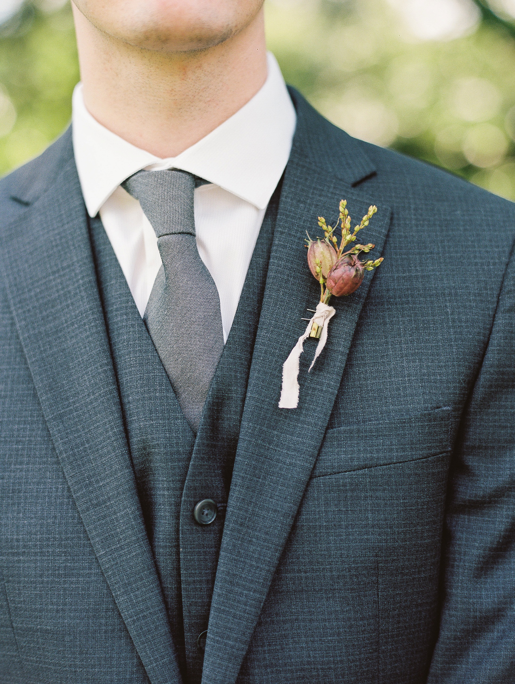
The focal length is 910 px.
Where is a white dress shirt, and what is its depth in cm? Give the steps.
Pixel: (216, 204)
Edges: (103, 225), (290, 147)
Size in pixels = √((290 − 103)² + (225 − 147)²) = 203 px
True size ≈ 13.7 cm
Distance = focal length × true size ÷ size in pixels = 910 × 13.7 ÷ 203 = 61.4 cm
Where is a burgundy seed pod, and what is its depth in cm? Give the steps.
Pixel: (345, 276)
Edges: (332, 294), (358, 258)
Size in pixels = √((358 − 332)² + (294 − 258)²) = 44 px
True size ≈ 2.7 cm
Distance = focal length × true size ÷ size in pixels = 910 × 2.7 ÷ 44 = 55.8 cm
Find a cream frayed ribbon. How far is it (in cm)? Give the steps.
Pixel: (295, 356)
Edges: (280, 407), (326, 304)
Size in pixels = √((326 − 280)² + (407 − 304)²) = 113 px
True size ≈ 6.9 cm
Distance = focal length × true size ÷ size in pixels = 910 × 6.9 ÷ 113 = 55.6 cm
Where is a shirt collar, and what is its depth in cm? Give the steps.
Pixel: (210, 157)
Edges: (76, 163), (292, 137)
Size in pixels = √((292 − 76)² + (163 − 137)²) = 218 px
True size ≈ 14.8 cm
Distance = focal length × true size ÷ size in pixels = 910 × 14.8 ÷ 218 = 61.8 cm
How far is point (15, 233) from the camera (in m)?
0.621
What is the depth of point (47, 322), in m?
0.586
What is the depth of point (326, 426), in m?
0.553
